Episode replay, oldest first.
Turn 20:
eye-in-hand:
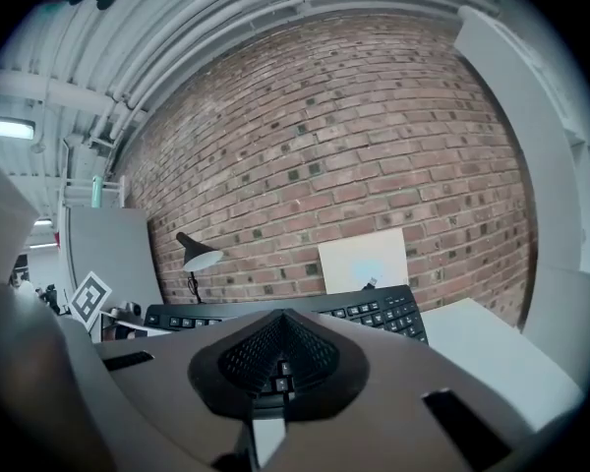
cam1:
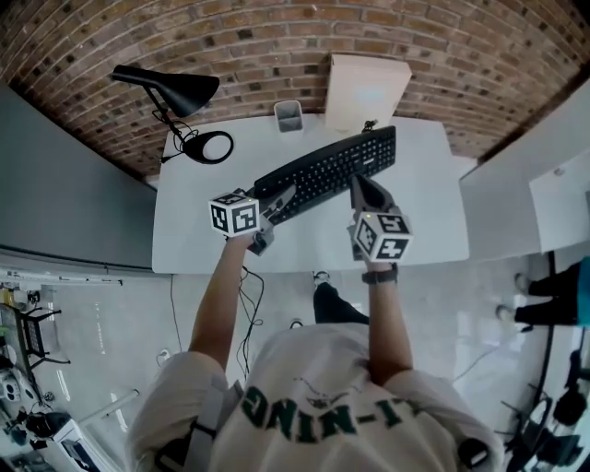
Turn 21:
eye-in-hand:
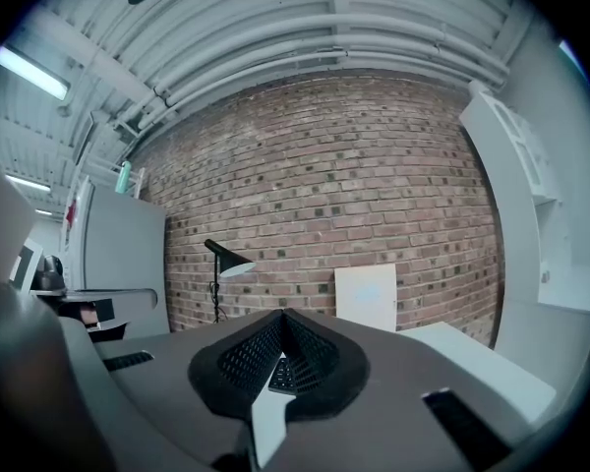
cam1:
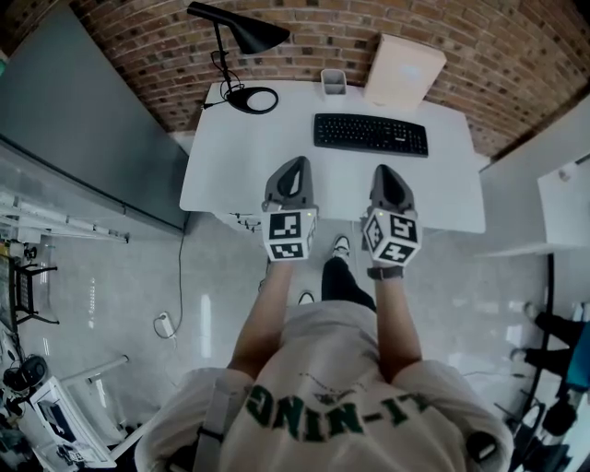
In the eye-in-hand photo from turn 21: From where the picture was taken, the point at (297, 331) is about 8.7cm away.
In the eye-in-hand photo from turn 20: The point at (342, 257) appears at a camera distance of 41.3cm.
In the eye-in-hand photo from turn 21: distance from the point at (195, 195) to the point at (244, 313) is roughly 79.4cm
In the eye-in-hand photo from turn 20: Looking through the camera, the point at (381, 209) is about 46.4cm away.
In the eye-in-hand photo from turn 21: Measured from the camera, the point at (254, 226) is 74.5cm away.
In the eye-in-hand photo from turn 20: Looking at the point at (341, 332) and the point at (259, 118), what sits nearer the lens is the point at (341, 332).
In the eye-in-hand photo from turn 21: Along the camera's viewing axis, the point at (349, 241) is 66.1cm out.
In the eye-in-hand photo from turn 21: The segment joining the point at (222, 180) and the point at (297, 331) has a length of 94.3cm.
